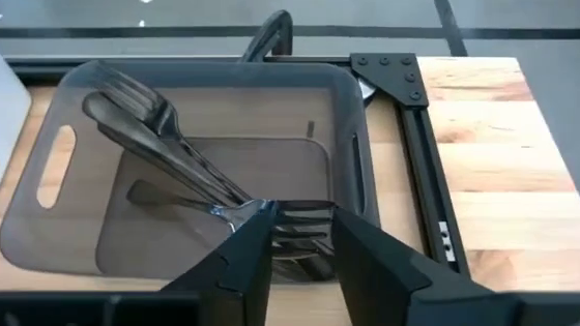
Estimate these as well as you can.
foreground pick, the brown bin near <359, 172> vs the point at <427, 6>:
brown bin near <359, 172>
